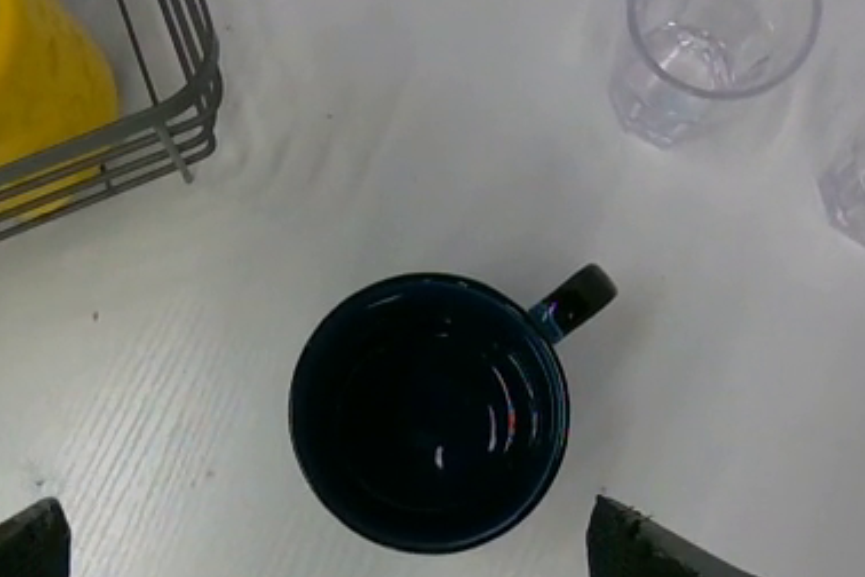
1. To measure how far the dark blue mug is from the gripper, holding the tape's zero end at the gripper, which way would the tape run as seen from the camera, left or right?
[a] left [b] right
[b]
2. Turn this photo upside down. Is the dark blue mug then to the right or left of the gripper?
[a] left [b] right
[a]
